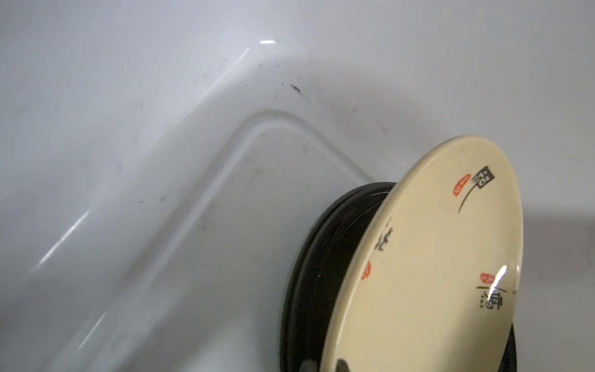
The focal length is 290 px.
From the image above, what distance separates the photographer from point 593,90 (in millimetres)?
125

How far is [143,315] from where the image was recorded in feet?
0.366

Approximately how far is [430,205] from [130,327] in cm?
12.6

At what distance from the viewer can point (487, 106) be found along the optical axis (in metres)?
0.152

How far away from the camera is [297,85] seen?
0.584ft

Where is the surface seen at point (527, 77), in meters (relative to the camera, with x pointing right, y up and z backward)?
(0.110, 0.048, -0.134)

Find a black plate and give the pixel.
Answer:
(309, 277)

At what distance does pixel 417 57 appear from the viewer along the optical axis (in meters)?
0.150

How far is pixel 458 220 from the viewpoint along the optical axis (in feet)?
0.453

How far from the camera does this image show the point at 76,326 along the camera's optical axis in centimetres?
10.2

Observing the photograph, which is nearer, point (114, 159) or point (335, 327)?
point (335, 327)

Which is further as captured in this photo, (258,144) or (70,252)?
(258,144)

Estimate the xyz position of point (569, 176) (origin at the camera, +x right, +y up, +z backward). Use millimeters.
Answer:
(158, 5, -158)

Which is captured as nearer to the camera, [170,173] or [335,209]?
[170,173]

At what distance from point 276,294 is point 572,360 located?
0.629 ft

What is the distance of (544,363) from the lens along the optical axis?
173mm

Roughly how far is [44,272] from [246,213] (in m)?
0.072
